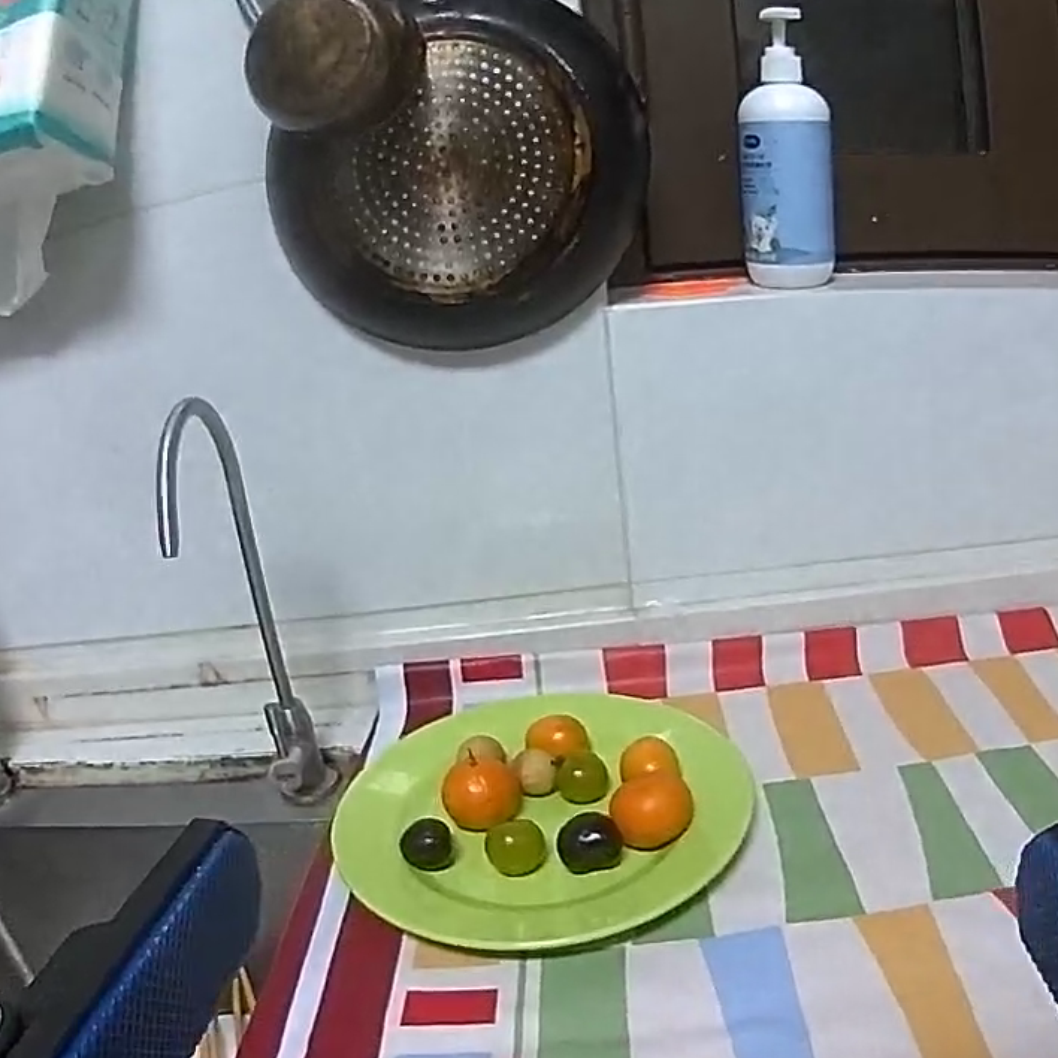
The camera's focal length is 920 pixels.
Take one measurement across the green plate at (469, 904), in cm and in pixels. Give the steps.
Actual size ≈ 21.8 cm
Opposite edges: (332, 848), (755, 798)
Apparent size = √((755 - 332)² + (848 - 798)²) = 426 px
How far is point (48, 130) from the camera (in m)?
0.38
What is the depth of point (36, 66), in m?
0.36
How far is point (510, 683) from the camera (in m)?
0.61
